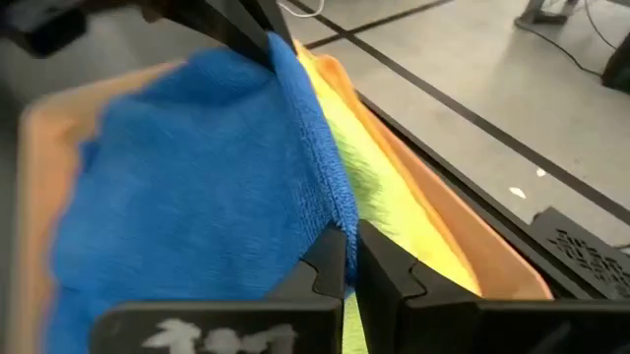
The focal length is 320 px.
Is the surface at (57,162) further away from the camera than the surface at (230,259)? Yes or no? yes
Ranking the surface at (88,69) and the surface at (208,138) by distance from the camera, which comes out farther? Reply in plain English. Comparing how far the surface at (88,69) and the surface at (208,138) are from the camera, the farther is the surface at (88,69).
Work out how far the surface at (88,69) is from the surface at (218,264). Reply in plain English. The 3D distance between the surface at (88,69) and the surface at (218,264) comes to 29.3 centimetres.
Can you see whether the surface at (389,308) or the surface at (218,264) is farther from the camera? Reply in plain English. Out of the surface at (389,308) and the surface at (218,264), the one further from the camera is the surface at (218,264).
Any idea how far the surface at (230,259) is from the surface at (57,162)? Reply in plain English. From the surface at (230,259) to the surface at (57,162) it is 12.3 centimetres.
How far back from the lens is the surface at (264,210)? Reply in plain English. The surface at (264,210) is at a depth of 15.2 centimetres.
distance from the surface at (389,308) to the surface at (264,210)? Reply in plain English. Measured in 3D, the distance from the surface at (389,308) to the surface at (264,210) is 9.7 centimetres.
